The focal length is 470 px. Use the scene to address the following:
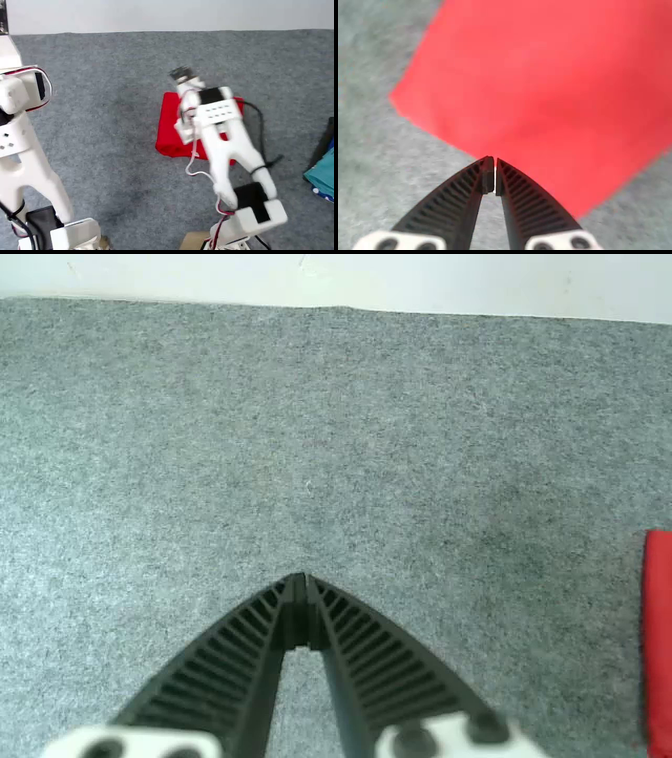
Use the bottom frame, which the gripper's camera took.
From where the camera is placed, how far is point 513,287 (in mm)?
407

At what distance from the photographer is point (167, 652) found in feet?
1.149

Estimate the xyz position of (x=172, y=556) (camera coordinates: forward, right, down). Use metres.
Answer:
(0.378, -0.129, 0.040)

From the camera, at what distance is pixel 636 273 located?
377mm

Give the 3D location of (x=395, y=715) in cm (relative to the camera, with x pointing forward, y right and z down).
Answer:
(8.2, 1.1, 3.6)

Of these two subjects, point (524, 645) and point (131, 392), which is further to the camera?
point (131, 392)

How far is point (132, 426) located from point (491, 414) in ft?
1.033

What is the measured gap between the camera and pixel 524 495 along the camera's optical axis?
0.370m

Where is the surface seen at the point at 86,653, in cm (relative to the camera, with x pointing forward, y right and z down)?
(35.6, -18.5, 10.9)

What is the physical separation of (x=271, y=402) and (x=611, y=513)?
0.290 metres

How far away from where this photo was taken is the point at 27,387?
457mm

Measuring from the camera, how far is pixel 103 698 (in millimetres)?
342

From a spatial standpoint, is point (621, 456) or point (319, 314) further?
point (319, 314)

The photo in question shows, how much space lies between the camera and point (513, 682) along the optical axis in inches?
12.64

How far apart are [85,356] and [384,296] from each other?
0.961 feet

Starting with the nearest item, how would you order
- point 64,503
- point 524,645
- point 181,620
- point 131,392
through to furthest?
point 524,645 → point 181,620 → point 64,503 → point 131,392

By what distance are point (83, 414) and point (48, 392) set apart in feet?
0.165

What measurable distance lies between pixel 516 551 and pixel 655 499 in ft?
0.375

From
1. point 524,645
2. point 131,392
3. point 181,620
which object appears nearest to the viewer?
point 524,645

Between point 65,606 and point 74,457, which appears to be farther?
point 74,457

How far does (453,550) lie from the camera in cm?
35.9

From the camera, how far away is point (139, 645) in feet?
1.161

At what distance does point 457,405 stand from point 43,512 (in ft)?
1.196
